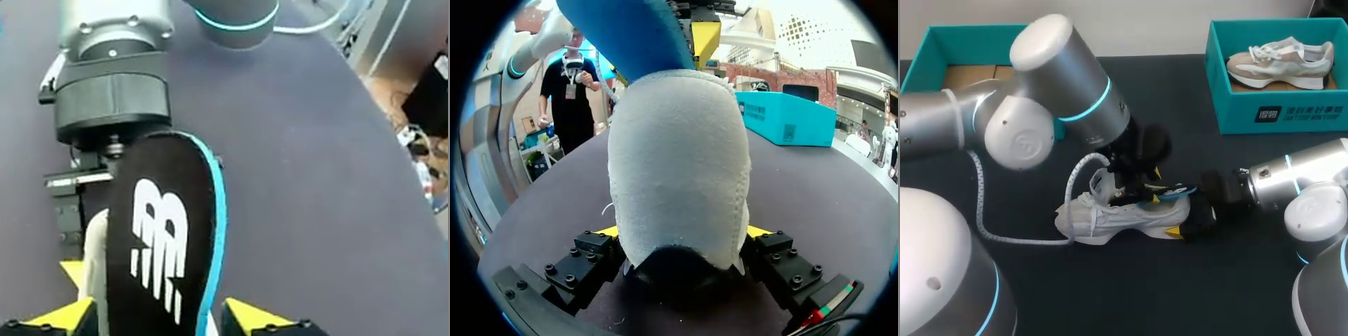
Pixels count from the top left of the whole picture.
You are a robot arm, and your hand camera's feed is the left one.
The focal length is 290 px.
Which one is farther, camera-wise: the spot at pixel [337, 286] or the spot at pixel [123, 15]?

spot at pixel [337, 286]

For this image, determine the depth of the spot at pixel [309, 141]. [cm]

34.8

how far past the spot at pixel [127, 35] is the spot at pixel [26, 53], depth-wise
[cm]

18.3

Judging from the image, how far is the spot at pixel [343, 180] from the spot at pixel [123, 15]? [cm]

28.5

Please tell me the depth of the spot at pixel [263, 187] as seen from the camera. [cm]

30.0

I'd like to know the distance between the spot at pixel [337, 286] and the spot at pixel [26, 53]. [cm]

54.0

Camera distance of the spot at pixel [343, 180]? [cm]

32.6

